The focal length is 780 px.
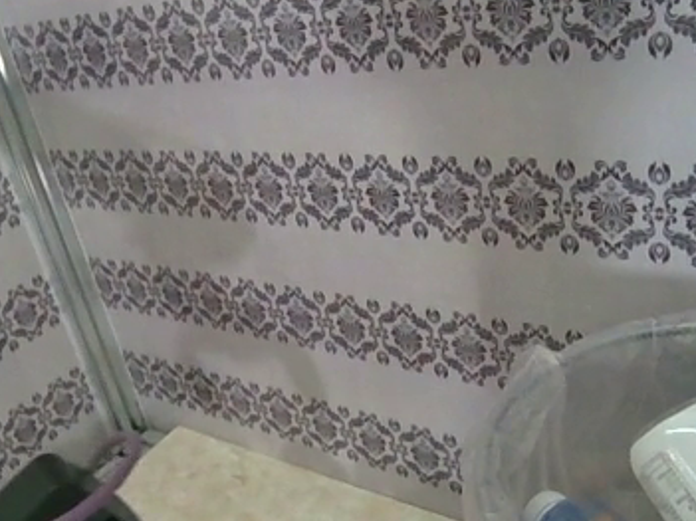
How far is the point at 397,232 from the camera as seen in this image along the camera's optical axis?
0.643m

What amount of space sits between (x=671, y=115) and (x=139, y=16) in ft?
1.473

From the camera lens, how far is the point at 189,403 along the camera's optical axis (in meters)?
0.939

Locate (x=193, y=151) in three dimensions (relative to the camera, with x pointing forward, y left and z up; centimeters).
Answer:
(73.3, 14.7, 10.2)

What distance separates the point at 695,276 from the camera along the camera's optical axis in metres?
0.521

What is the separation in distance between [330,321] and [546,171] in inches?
10.62

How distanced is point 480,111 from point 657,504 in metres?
0.278

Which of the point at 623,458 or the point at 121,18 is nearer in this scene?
the point at 623,458

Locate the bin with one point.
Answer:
(528, 411)

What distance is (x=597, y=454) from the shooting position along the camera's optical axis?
51.6cm

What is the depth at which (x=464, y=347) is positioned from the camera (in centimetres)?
65.7

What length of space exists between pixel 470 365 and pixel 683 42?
0.999 feet

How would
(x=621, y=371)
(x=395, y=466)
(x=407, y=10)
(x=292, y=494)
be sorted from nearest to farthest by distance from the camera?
1. (x=621, y=371)
2. (x=407, y=10)
3. (x=395, y=466)
4. (x=292, y=494)

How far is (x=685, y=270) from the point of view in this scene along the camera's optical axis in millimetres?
524

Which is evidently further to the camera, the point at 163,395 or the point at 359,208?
the point at 163,395

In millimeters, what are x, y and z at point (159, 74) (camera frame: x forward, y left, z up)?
(711, 173, 170)

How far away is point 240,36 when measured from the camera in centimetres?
63.9

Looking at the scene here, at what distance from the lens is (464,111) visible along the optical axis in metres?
0.560
